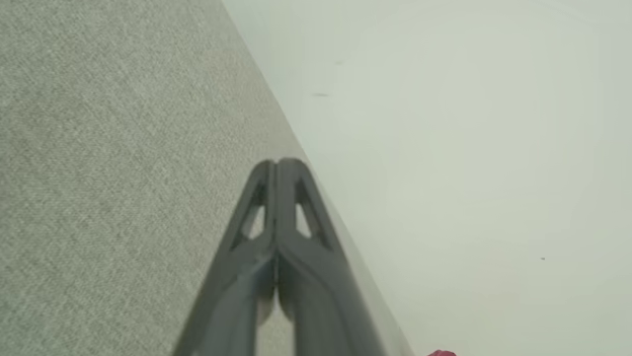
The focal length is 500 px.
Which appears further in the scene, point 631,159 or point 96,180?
point 631,159

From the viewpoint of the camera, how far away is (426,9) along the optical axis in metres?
0.546

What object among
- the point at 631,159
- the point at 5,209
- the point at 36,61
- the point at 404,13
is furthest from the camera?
the point at 631,159

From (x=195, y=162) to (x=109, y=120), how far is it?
0.225 feet

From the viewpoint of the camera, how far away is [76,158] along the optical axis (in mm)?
190

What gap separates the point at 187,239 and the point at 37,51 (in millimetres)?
114

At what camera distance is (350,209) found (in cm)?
70.6

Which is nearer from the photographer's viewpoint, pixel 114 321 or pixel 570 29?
pixel 114 321

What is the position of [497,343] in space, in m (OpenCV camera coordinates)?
(0.306, 0.279, 0.866)

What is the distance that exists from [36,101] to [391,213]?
1.898 ft

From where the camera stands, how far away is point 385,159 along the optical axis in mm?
658

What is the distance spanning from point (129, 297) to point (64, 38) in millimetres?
116

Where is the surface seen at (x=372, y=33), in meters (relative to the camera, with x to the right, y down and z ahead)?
(0.063, -0.164, 0.561)

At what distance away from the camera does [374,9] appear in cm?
54.6

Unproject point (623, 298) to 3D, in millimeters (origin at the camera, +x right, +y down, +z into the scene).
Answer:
(471, 185, 794)

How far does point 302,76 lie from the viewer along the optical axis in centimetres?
59.1

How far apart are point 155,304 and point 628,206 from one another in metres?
0.687

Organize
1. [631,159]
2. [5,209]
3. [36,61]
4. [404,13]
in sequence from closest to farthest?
[5,209] < [36,61] < [404,13] < [631,159]

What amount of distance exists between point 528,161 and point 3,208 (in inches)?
24.79

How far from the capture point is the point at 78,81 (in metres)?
0.204

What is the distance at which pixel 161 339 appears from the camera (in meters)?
0.211

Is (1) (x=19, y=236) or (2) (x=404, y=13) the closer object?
(1) (x=19, y=236)

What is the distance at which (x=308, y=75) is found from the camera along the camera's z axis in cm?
58.9
